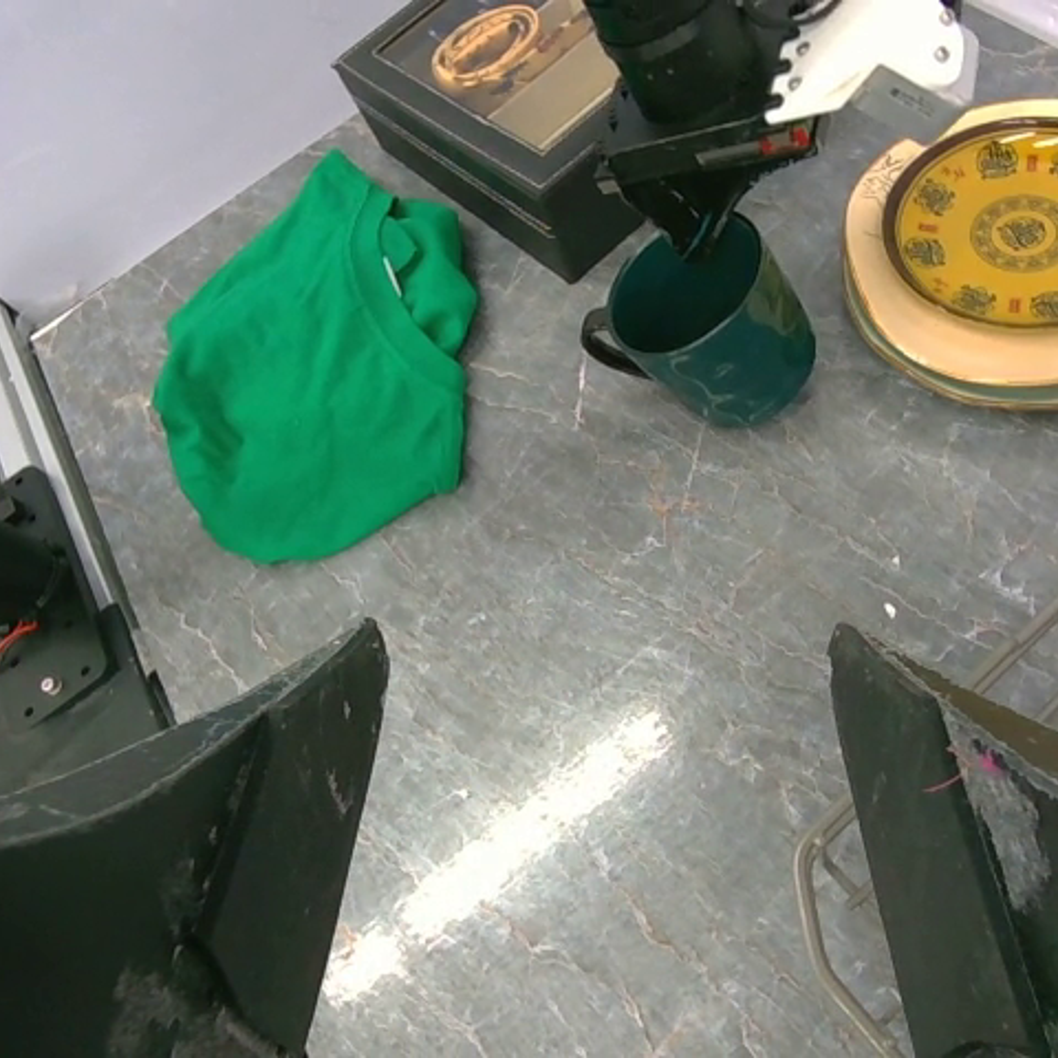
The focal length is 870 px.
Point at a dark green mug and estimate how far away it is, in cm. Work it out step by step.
Location: (750, 336)
Endpoints: (631, 260), (801, 386)
Apparent size = √((801 − 631)² + (386 − 260)²) = 212 px
Real size ≈ 11.3 cm
Distance from the camera = focal length × real size ÷ apparent size = 870 × 11.3 ÷ 212 = 46.4 cm
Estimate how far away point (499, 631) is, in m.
0.47
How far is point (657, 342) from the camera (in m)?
0.47
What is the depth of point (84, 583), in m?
0.55
